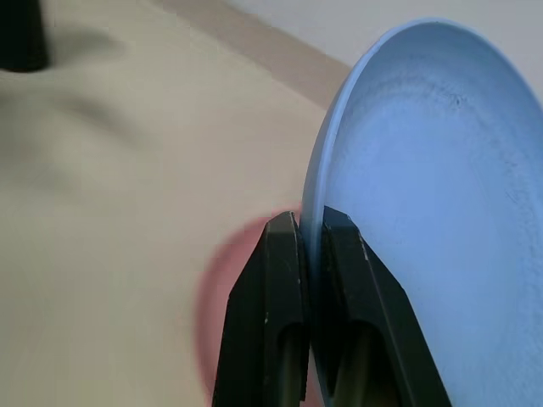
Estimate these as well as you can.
Tell me how far into the scene the spot at column 383, row 219 sits, measured from the camera. Report lengths in mm. Leave out the unit. 127
does the spot at column 456, row 69 exceed 390 millimeters in distance from the camera
(yes/no) no
How much further away from here is the spot at column 478, row 305 than the spot at column 338, row 232, in mm? Leave out the unit. 78
What's the distance from my viewpoint to the spot at column 484, row 111, in mm? Leave out the unit. 171
Let me know the depth of the spot at column 350, row 152. Report lengths in mm. Leave out the unit. 124
Would you say the spot at column 461, row 132 lies more than 340 millimeters from where the camera is? (yes/no) no
Tell me the distance between the spot at column 350, row 152 and the spot at column 478, row 305. Report lengths in mm. Leave out the unit. 99
